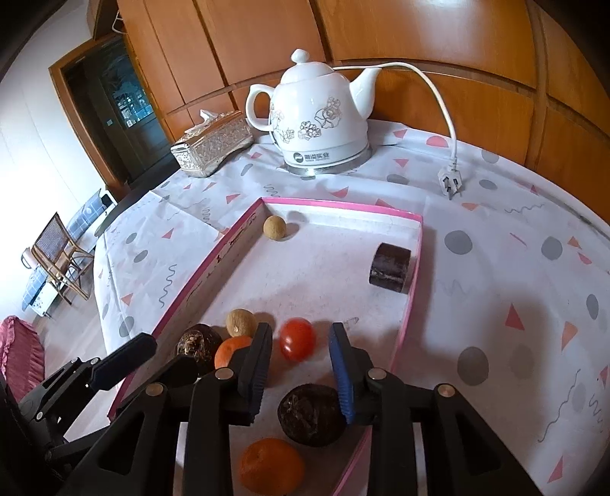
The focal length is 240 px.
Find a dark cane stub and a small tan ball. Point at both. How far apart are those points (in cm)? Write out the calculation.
Dark cane stub: pixel (390, 268), depth ≈ 15.9 cm
Small tan ball: pixel (274, 227), depth ≈ 24.0 cm
Gap in the image plane ≈ 10.0 cm
Depth gap = 24.0 - 15.9 = 8.1 cm
Total distance = √(gap in the image plane² + depth gap²) = √(10.0² + 8.1²) = 12.9 cm
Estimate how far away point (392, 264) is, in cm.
15.9
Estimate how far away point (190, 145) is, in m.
0.402
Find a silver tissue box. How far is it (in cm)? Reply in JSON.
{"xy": [212, 151], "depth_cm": 44.0}
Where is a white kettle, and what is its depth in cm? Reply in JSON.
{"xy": [320, 122], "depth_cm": 26.7}
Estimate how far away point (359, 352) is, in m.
0.096
